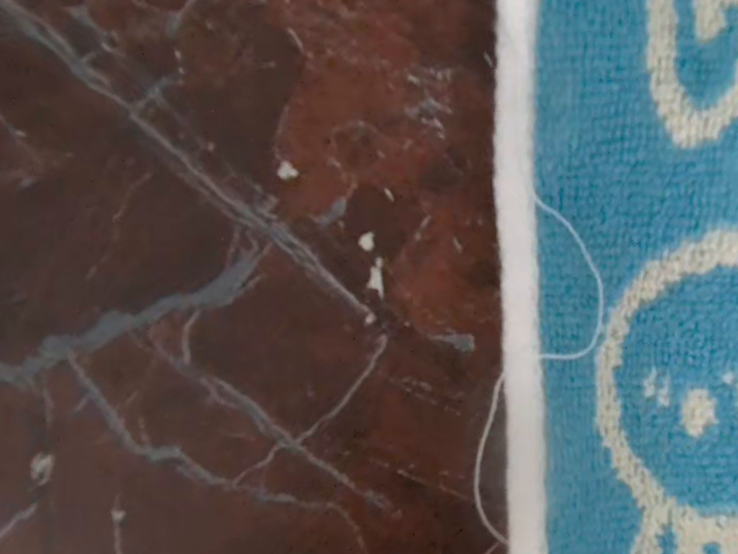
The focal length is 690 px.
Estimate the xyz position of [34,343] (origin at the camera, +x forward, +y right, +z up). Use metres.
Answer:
(0.124, -0.049, -0.011)

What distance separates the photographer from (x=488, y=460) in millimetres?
115

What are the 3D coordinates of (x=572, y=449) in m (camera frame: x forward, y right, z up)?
(0.106, 0.033, -0.026)

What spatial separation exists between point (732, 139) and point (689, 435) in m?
0.045

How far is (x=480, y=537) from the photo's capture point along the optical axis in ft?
0.378

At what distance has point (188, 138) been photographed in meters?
0.120

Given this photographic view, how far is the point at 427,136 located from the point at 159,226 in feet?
0.143

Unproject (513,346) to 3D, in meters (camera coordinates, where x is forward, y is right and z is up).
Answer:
(0.111, 0.024, -0.011)

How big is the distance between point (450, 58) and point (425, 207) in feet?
0.073

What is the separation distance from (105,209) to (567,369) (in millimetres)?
75

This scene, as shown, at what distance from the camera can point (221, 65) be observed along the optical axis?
11.9 cm

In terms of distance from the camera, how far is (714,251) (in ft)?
0.337

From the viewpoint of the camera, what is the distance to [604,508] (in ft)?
0.341

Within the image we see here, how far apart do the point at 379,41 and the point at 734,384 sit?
0.076 m

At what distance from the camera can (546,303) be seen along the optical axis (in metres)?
0.108

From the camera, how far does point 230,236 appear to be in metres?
0.120

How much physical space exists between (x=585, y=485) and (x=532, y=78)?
0.061 m

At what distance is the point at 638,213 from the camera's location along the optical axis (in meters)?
0.106
